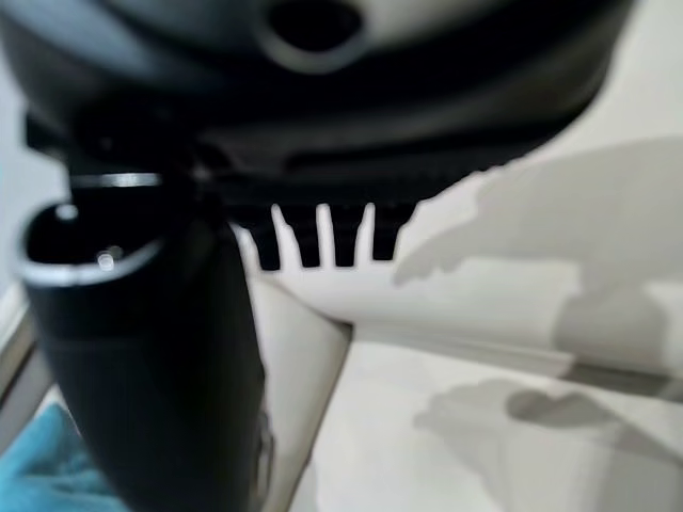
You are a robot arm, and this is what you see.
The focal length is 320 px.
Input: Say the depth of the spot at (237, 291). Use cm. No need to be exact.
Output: 8 centimetres.
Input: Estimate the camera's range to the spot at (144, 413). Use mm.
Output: 70 millimetres.
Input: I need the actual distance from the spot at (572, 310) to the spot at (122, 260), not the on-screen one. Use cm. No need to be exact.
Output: 18 centimetres.
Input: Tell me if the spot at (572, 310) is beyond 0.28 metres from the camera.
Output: No.
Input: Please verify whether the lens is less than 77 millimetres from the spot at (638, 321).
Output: No.
